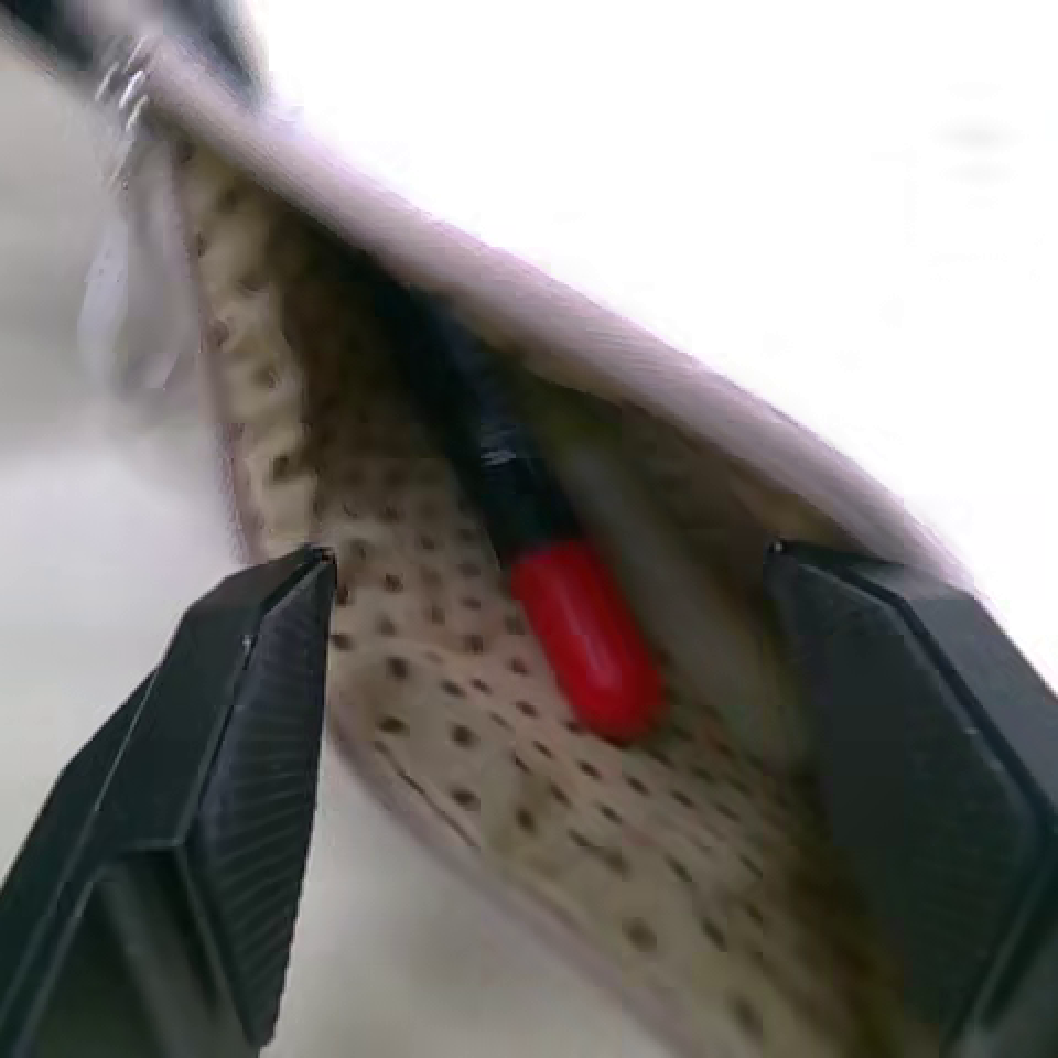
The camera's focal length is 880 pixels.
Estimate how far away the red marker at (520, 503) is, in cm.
15.3
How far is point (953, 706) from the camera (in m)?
0.064
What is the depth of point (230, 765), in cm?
6.5
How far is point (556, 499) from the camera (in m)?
0.156
